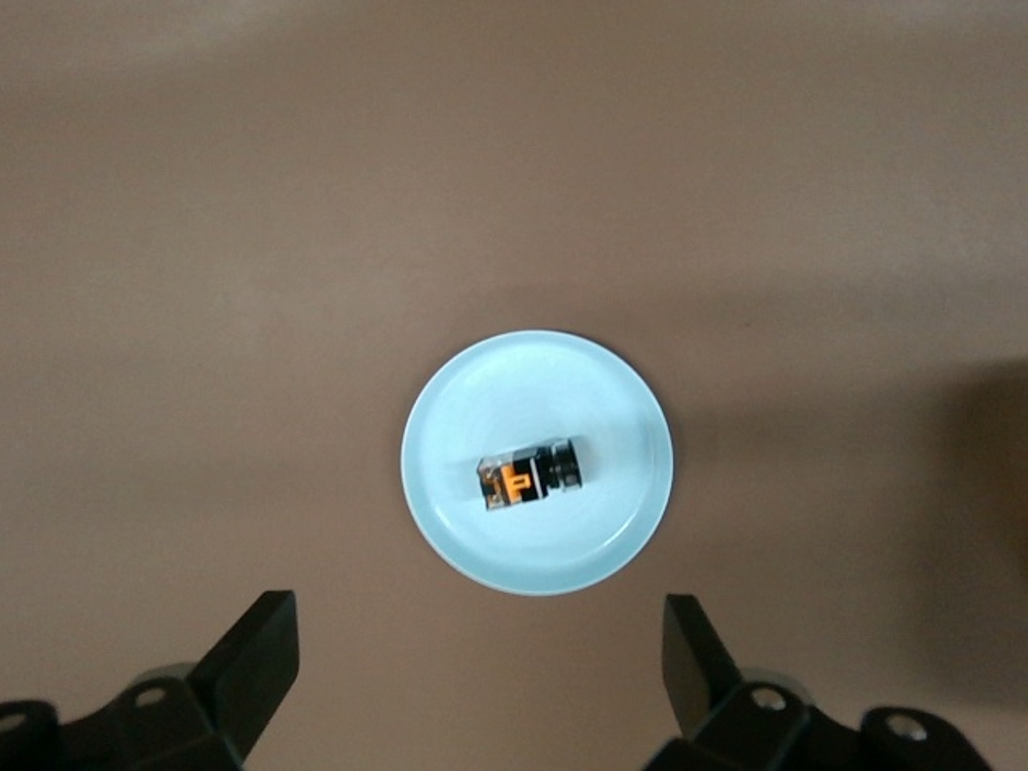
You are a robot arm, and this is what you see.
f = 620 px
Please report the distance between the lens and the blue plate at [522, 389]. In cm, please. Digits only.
42.9

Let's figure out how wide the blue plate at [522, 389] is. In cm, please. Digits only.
18.6

